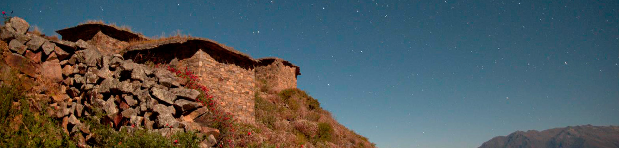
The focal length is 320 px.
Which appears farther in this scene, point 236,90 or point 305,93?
point 305,93

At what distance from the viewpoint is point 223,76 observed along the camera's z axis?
13.0 meters

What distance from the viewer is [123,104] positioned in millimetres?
7898

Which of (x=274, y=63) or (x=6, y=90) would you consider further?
(x=274, y=63)

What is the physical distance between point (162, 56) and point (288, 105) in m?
9.35

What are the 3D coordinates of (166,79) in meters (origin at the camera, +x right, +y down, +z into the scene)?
(-3.77, 0.14, 8.53)

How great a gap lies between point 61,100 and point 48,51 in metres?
1.52

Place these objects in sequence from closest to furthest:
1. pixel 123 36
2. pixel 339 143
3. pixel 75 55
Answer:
1. pixel 75 55
2. pixel 123 36
3. pixel 339 143

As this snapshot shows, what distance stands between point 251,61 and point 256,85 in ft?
29.0

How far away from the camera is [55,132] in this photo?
7672 millimetres

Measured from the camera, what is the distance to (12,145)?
690 cm

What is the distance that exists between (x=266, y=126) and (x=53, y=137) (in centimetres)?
807

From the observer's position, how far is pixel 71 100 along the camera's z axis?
8539 millimetres

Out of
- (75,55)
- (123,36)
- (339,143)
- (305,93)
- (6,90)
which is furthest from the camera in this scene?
(305,93)

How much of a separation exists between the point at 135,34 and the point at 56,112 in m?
7.69

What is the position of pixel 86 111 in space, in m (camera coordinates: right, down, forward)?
(-5.65, 0.95, 8.18)

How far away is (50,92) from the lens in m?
8.48

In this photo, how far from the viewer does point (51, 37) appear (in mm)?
12273

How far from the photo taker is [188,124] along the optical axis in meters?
7.70

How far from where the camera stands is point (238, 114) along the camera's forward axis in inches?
520

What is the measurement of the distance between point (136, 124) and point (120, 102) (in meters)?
1.01
